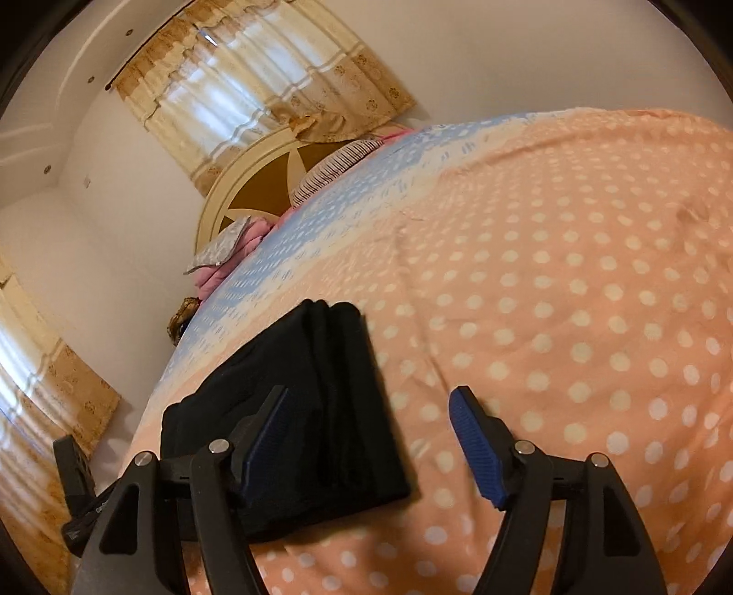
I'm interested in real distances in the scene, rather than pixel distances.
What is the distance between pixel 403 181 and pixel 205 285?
137.8 cm

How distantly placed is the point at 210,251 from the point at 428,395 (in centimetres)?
160.5

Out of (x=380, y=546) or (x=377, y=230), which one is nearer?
(x=380, y=546)

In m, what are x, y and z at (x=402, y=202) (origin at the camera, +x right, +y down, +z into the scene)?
(0.051, -0.176, 0.411)

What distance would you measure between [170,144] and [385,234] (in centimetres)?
208.2

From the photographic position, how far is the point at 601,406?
0.259 ft

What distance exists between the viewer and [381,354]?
17.3 cm

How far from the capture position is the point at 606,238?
0.371 feet

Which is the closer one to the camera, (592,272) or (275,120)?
(592,272)

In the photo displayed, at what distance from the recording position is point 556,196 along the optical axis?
158 mm

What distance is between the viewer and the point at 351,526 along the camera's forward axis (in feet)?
0.381

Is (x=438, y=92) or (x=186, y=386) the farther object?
(x=438, y=92)

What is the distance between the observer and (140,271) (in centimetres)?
175.5

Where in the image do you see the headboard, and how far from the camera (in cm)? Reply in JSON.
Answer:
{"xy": [257, 182], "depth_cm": 161.9}

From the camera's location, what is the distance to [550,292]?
0.123 metres

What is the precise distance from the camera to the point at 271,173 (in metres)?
1.606

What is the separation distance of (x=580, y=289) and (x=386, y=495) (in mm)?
134

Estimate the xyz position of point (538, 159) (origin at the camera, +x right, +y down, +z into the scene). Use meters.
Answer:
(0.165, -0.152, 0.208)
